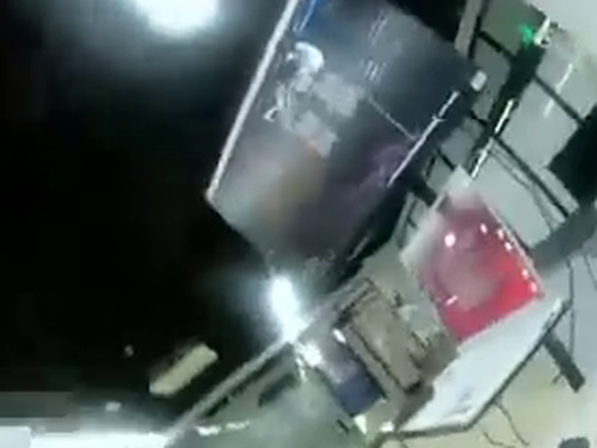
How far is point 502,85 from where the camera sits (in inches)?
152.44

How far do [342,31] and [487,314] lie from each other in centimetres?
53.1

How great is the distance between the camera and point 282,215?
0.947 m

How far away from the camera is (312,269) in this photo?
937mm

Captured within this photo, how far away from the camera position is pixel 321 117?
815 millimetres

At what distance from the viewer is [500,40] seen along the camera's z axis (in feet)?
11.563

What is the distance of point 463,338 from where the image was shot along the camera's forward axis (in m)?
0.858

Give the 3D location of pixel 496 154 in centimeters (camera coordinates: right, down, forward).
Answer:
(204.5, -83.0, 442.7)

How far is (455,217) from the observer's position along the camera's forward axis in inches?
29.60

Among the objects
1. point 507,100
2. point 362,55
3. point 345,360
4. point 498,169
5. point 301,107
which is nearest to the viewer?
point 362,55

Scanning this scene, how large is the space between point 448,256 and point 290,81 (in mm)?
417

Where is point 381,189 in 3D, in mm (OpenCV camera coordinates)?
(144, -64, 788)

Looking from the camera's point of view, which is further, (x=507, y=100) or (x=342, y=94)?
(x=507, y=100)

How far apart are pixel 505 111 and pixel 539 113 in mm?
438

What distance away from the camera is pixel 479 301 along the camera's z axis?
77.1 cm

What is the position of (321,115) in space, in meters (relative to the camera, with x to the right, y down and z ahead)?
(0.047, -0.195, 0.811)

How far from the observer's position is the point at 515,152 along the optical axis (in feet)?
13.739

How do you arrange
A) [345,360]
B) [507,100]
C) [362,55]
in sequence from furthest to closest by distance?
[345,360], [507,100], [362,55]

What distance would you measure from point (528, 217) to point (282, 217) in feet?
13.761

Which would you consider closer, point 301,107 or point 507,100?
point 301,107

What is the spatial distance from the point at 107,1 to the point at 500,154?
3843 mm

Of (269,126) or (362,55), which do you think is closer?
(362,55)

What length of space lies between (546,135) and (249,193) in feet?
12.230
